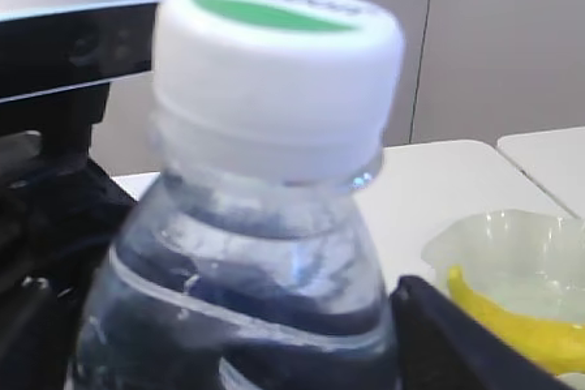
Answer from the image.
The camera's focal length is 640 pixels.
> Estimate the distance between the camera and the bottle.
(A) 84 millimetres
(B) 155 millimetres
(C) 285 millimetres
(D) 522 millimetres
A
